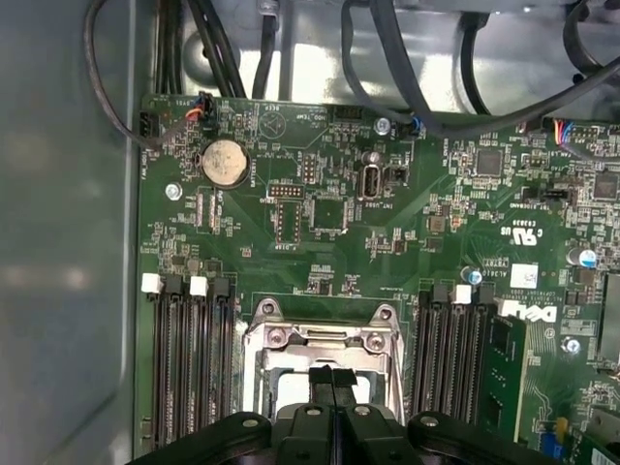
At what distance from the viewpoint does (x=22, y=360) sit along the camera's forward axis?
0.112 meters

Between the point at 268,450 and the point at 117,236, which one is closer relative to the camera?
the point at 268,450

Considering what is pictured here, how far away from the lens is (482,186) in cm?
18.3

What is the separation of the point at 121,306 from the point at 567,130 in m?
0.211

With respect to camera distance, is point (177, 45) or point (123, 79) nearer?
point (123, 79)

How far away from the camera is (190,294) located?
177mm

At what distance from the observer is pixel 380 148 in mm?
180

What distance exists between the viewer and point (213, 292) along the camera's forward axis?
164mm

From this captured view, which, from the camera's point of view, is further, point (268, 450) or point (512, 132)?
point (512, 132)

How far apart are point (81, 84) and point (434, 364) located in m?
0.190

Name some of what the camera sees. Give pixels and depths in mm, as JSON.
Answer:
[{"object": "green motherboard", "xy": [387, 243], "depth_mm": 184}]

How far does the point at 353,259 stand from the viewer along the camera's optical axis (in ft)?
0.603

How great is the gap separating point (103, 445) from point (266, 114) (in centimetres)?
16.3

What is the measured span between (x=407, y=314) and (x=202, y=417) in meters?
0.112

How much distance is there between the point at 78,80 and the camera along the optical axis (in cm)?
13.2

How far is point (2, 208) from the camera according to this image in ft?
0.333

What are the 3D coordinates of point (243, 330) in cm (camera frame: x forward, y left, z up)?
(18.4, 3.2, -4.5)

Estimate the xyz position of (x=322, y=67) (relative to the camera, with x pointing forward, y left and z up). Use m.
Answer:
(0.191, -0.006, 0.085)
